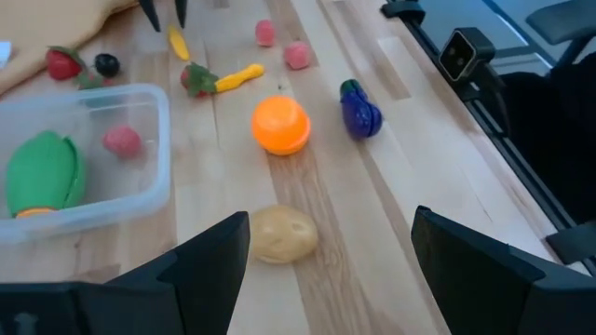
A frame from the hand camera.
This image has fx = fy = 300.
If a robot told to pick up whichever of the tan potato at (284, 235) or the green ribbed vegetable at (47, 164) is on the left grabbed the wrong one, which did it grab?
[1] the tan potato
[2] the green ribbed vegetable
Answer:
1
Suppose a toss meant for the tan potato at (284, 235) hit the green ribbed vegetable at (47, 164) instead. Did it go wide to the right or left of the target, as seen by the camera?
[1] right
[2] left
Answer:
2
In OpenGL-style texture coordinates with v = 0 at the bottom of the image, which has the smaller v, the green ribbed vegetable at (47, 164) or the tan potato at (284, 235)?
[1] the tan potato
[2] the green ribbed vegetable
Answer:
1
